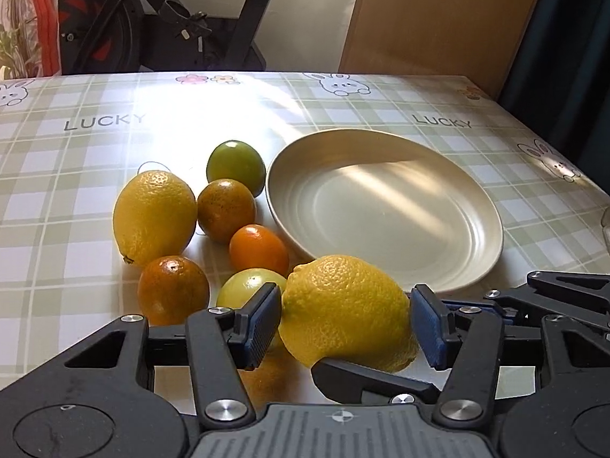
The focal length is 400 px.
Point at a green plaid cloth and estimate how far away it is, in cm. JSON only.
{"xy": [32, 167], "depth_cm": 27.1}
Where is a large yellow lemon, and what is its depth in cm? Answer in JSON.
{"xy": [350, 310], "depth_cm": 14.0}
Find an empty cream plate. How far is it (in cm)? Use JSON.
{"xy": [473, 265], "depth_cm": 28.6}
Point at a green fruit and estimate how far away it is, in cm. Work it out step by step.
Pixel: (234, 164)
Edges: (209, 157), (266, 174)
Size in pixels = √((266 − 209)² + (174 − 157)²) = 59 px
True size ≈ 4.4 cm
Depth = focal length × true size / size in pixels = 400 × 4.4 / 59 = 29.8 cm
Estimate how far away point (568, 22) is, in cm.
57.0
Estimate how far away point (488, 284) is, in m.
0.292
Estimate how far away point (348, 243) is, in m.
0.289
